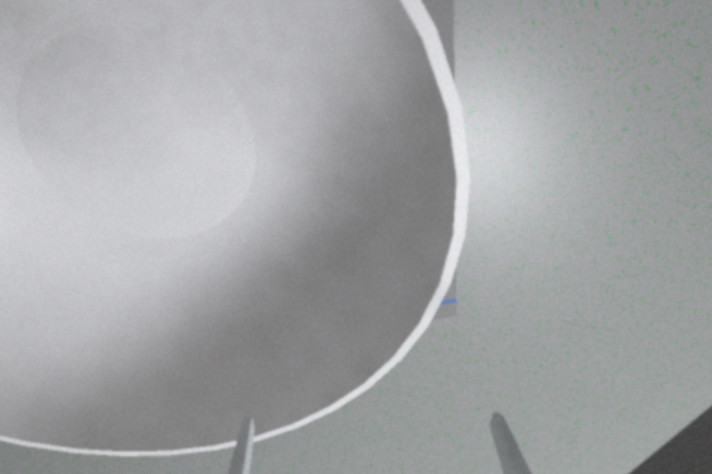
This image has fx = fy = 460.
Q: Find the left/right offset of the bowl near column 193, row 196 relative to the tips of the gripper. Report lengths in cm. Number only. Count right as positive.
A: -6.3
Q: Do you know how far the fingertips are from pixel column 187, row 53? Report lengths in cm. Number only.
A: 12.2
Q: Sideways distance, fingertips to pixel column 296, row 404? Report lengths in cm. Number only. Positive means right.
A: -2.3
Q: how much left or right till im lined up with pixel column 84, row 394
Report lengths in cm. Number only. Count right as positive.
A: -10.8
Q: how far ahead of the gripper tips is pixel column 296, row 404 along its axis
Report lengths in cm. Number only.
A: 3.5
